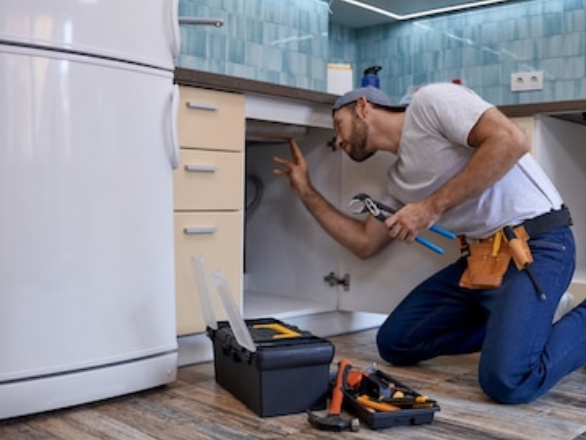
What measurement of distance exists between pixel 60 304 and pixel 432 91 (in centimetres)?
112

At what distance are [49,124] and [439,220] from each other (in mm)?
1074

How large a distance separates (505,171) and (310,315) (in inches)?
38.8

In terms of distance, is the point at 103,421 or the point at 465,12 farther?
the point at 465,12

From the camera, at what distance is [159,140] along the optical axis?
6.28 ft

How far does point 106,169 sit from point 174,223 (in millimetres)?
350

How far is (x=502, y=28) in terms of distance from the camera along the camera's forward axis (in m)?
3.43

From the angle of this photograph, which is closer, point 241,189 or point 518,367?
point 518,367

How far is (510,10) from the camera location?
3.41 metres

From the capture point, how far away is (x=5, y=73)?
1637 millimetres

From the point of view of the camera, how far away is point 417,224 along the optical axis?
1983mm

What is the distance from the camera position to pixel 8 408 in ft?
5.41

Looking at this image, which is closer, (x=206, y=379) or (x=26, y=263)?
(x=26, y=263)

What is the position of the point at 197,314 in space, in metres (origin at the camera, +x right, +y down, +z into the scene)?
(-0.28, 0.28, 2.17)

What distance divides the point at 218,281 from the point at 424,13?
8.05 feet

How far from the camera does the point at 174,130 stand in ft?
6.31

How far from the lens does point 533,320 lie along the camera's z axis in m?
1.87

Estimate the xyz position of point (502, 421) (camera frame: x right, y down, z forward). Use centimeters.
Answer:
(48, 46, 166)

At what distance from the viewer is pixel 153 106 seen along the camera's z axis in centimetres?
190

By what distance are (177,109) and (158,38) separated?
0.18 m

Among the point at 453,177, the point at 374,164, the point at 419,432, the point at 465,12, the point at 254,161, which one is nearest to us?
the point at 419,432

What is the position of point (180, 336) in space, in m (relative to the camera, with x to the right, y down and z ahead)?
(-0.33, 0.35, 2.19)

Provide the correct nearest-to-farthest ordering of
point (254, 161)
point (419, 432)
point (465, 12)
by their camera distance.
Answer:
point (419, 432) → point (254, 161) → point (465, 12)
